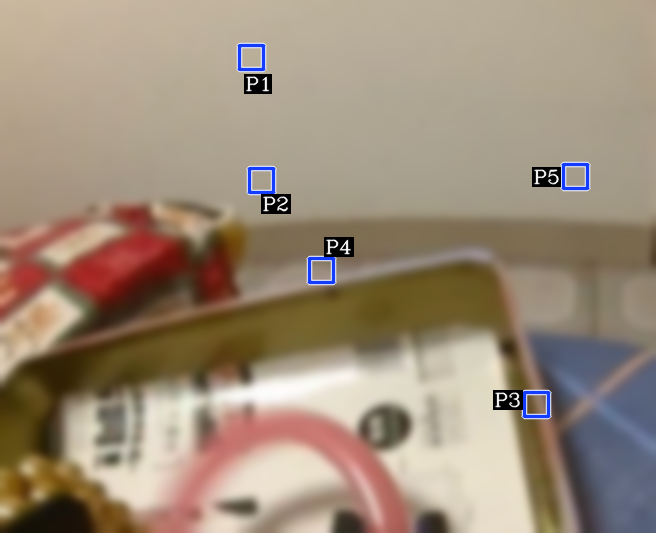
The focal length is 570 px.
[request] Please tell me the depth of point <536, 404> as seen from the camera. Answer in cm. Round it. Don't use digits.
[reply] Thirteen centimetres.
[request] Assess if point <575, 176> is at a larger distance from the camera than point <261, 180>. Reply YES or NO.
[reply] NO.
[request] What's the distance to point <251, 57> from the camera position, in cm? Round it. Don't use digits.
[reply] One hundred twenty-six centimetres.
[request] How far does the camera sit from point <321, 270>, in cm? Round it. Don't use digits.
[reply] One hundred forty-nine centimetres.
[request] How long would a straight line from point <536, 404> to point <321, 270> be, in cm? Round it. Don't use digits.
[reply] One hundred thirty-six centimetres.
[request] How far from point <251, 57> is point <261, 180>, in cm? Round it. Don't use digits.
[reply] Thirty-four centimetres.
